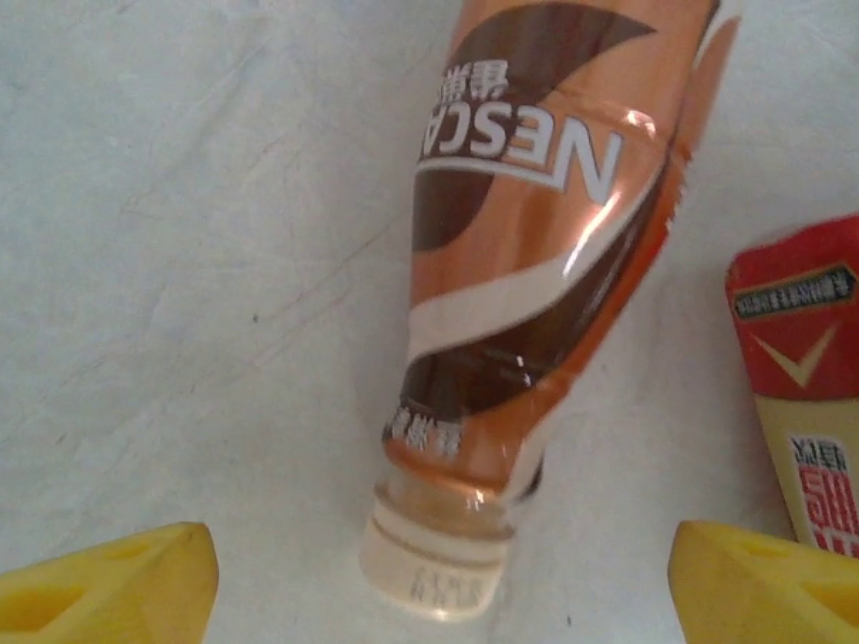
To put the red-and-gold labelled bottle at pixel x=831, y=398 at the image centre by sliding the object itself, should it move left or right? Left.
Which way does the brown-and-orange plastic coffee bottle at pixel x=539, y=256 slide in the picture if it's pulled toward the red-and-gold labelled bottle at pixel x=831, y=398, left or right? Right.
